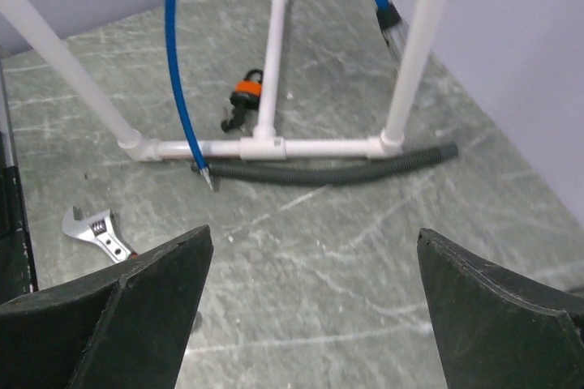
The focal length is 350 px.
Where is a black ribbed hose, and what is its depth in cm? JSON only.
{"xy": [225, 169], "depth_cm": 51.4}
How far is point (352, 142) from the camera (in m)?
0.524
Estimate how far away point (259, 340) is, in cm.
43.7
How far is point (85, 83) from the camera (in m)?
0.399
